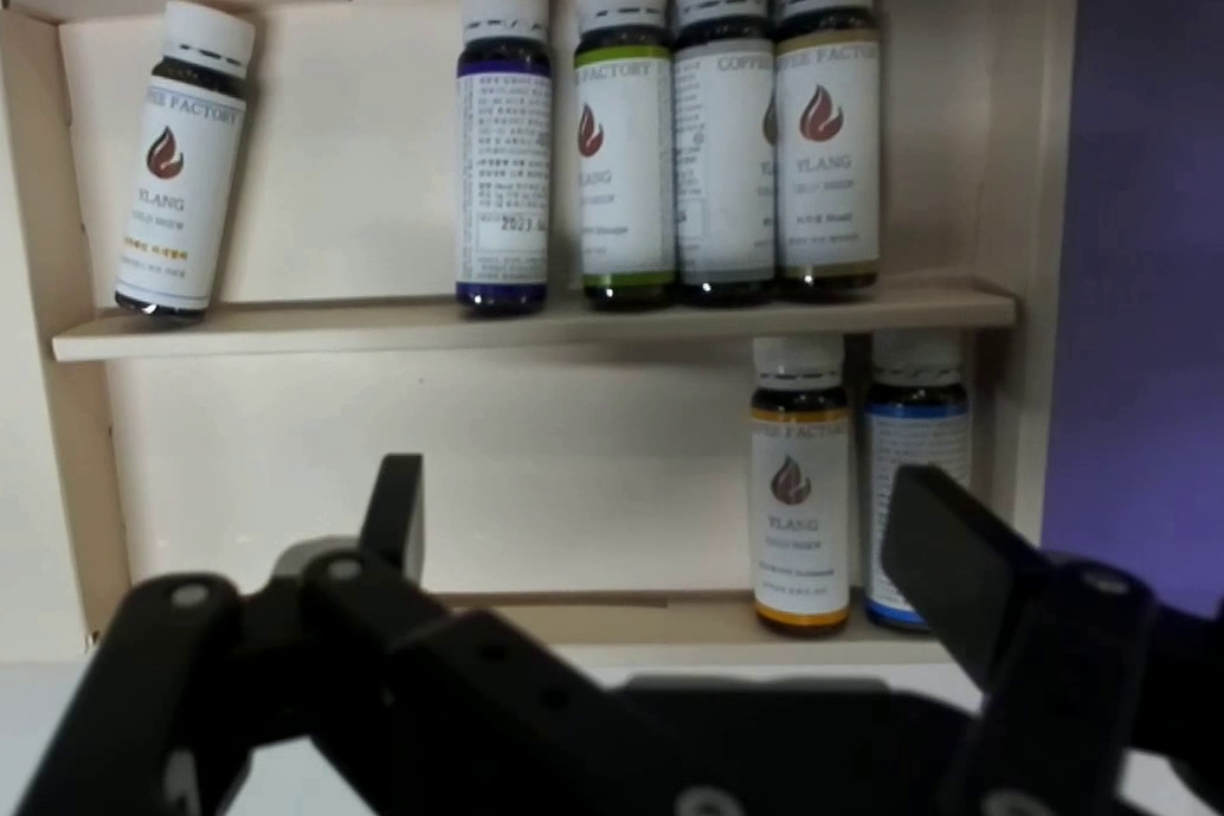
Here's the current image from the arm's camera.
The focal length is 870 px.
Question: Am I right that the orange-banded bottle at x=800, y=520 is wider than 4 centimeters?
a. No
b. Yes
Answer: a

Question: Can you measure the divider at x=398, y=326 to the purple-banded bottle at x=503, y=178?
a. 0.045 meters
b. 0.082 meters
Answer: a

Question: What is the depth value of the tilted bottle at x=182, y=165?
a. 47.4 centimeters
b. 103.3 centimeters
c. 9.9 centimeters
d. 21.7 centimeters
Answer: d

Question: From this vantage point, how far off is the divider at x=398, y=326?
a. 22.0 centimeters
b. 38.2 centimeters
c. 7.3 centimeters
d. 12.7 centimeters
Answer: a

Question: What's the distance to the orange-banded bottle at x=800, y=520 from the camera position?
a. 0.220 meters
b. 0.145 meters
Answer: a

